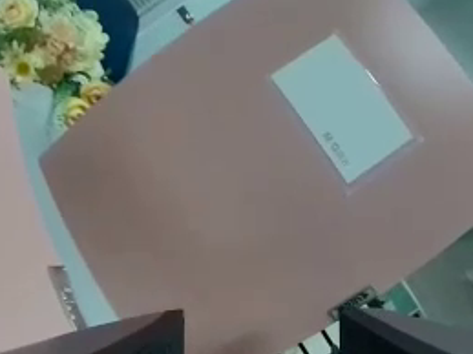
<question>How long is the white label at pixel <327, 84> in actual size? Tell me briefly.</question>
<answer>Estimated 0.090 meters.</answer>
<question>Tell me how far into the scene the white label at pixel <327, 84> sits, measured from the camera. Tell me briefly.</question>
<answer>That's 0.178 meters.</answer>
